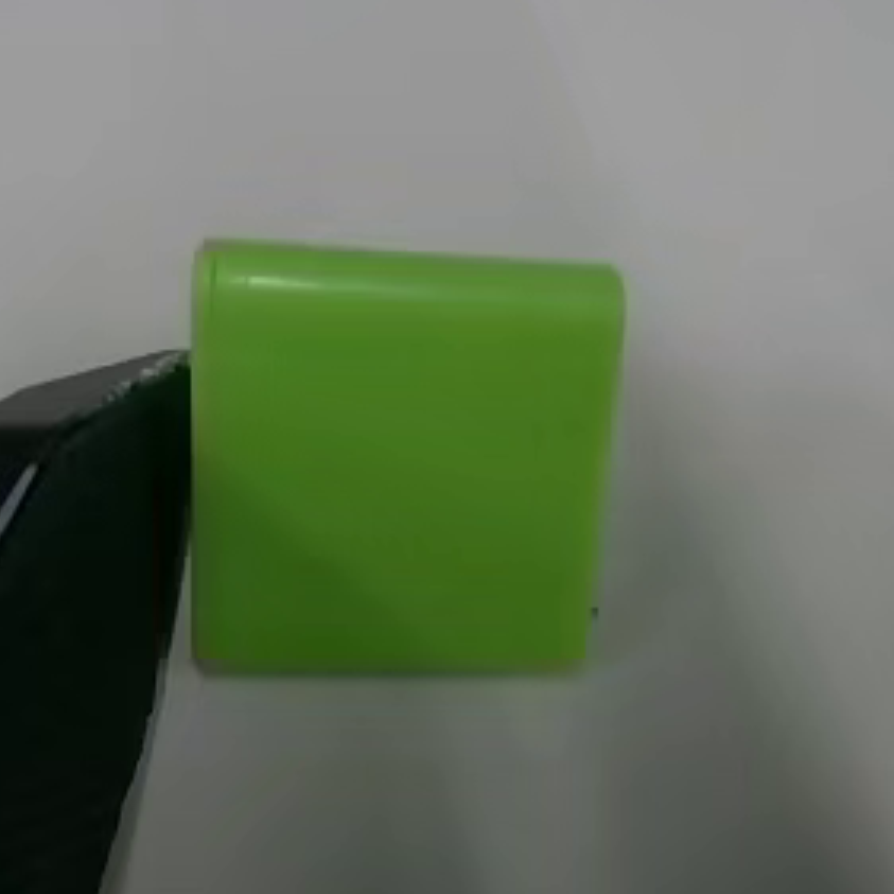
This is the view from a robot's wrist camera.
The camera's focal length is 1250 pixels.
Tell me the width of the lime green block in the real world. [inches] ~1.2 inches
From the camera, how far is the lime green block? [inches] ~3.6 inches
